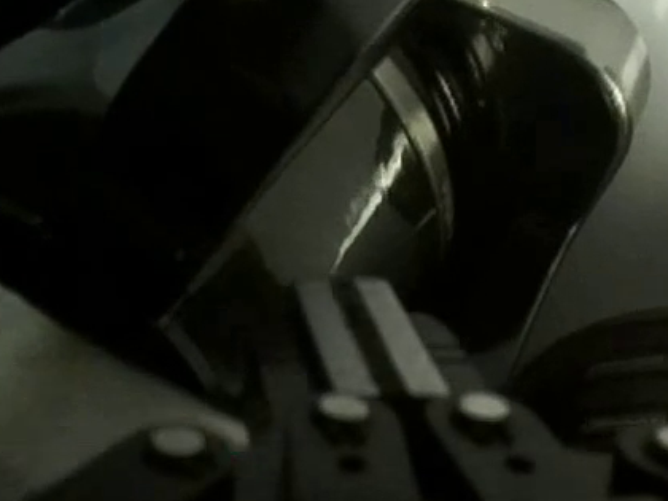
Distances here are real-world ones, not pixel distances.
Query: What is the direct line distance between the spot at <121, 466> and the spot at <571, 330>?
Result: They're about 0.328 meters apart.
Query: Which is the more faraway one, the spot at <377, 466> or the spot at <524, 398>?
Result: The spot at <524, 398> is deeper.
Query: So how far away from us is the spot at <571, 330> in this picture?
Result: Roughly 0.426 meters.
Query: depth from camera for the spot at <511, 239>
Result: It's 0.378 meters away.
